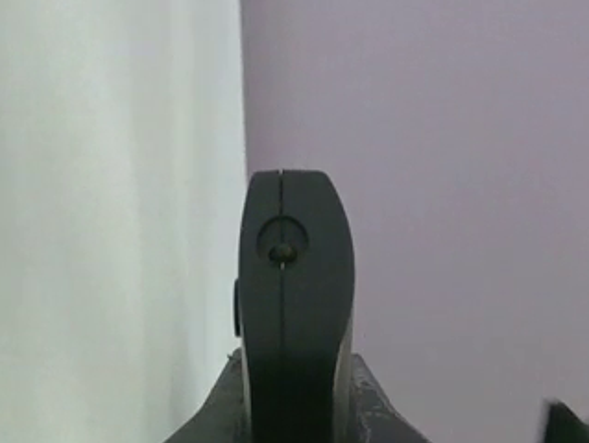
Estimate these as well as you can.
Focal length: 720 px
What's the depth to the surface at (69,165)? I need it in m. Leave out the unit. 0.316
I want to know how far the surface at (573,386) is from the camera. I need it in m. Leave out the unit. 0.772
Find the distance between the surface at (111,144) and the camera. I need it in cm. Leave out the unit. 36.5
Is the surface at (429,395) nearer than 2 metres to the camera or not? yes
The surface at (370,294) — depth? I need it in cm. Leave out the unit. 78.2
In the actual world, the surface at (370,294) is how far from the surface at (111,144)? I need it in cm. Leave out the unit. 46.7
